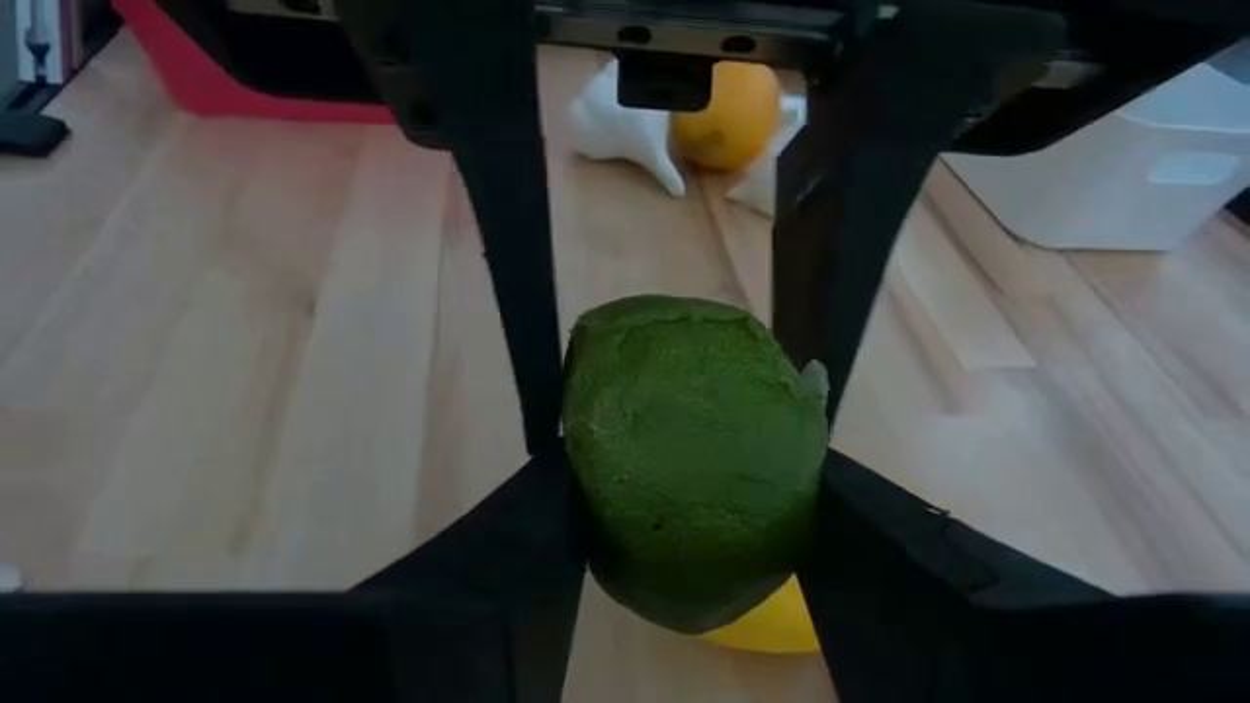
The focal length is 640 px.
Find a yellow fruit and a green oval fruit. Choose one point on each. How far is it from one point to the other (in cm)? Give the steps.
Yellow fruit: pixel (723, 133), depth ≈ 33.8 cm
Green oval fruit: pixel (696, 432), depth ≈ 8.5 cm
Gap in the image plane ≈ 13.5 cm
Depth gap = 33.8 − 8.5 = 25.3 cm
Total distance = √(gap in the image plane² + depth gap²) = √(13.5² + 25.3²) = 28.7 cm
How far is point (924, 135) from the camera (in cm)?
10.7
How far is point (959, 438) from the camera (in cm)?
25.7
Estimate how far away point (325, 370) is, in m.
0.231
